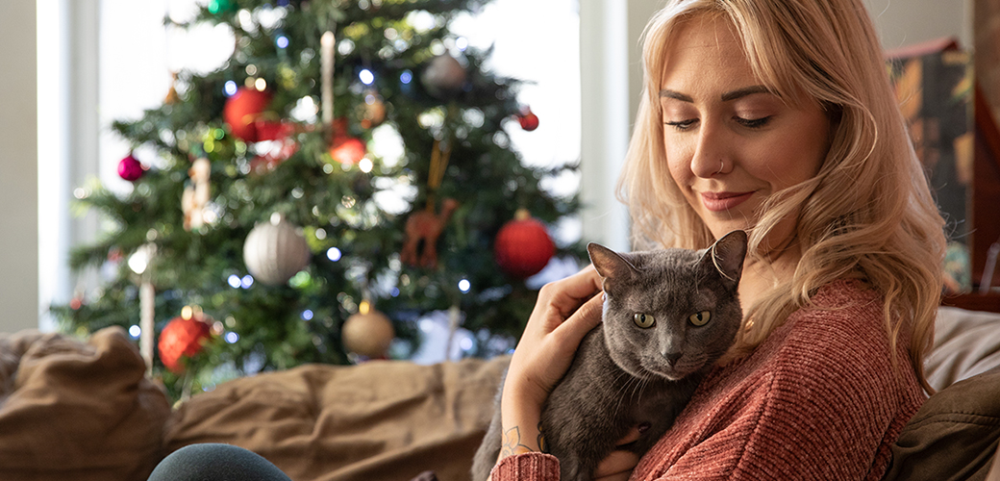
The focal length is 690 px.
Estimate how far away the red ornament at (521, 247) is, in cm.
244.7
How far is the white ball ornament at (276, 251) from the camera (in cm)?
223.6
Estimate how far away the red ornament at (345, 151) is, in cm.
232.0
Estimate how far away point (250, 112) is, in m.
2.346
